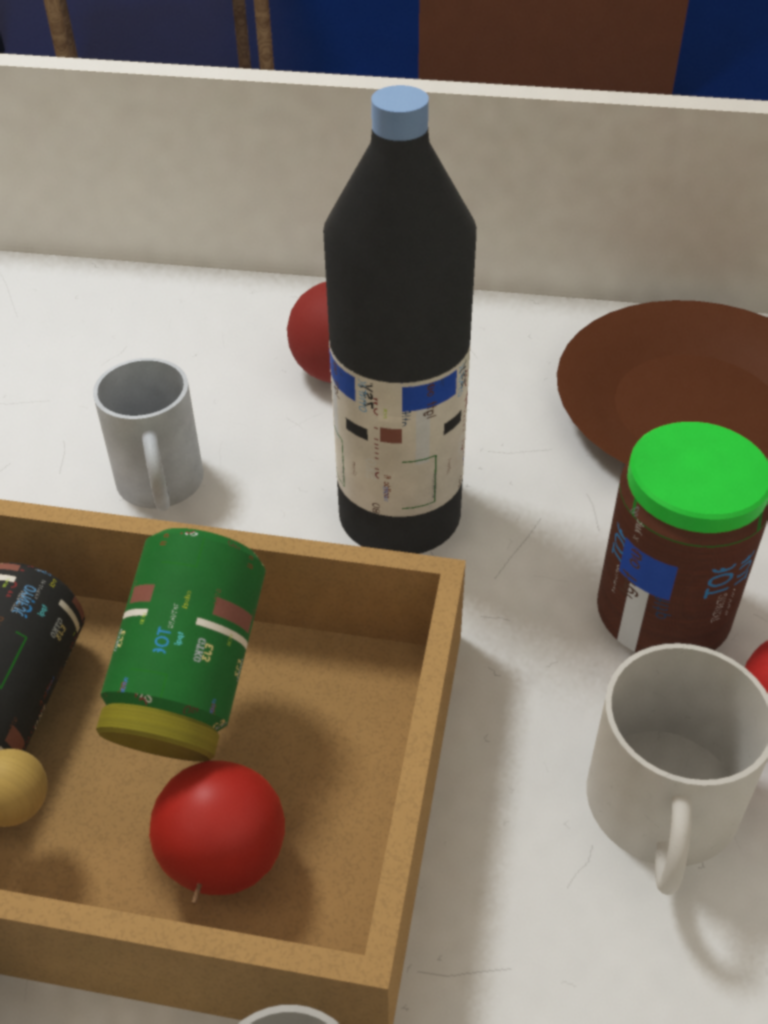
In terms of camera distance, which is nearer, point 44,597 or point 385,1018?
point 385,1018

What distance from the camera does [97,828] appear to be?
648mm

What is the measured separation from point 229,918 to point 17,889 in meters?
0.118

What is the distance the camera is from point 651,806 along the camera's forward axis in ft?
1.955

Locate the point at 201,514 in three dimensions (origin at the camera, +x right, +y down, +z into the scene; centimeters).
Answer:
(-13.1, 0.2, 82.2)

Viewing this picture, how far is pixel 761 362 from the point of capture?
3.024ft

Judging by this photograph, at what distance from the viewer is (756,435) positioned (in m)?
0.868

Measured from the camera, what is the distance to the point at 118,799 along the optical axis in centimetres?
66.0

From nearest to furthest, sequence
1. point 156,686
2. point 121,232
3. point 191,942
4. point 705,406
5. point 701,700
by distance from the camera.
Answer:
point 191,942 < point 156,686 < point 701,700 < point 705,406 < point 121,232

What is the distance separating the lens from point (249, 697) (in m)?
0.709

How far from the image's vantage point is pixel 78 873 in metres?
0.629

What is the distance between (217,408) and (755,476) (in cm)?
42.9

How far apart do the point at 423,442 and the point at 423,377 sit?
5.3cm

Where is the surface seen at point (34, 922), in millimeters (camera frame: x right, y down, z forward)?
(-164, 192, 536)

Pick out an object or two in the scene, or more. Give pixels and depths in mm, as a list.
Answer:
- bottle [400, 333]: 654 mm
- jar [683, 536]: 644 mm

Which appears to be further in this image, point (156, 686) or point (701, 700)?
point (701, 700)

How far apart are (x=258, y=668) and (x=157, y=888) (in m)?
0.153

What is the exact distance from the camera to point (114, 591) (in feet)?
2.478
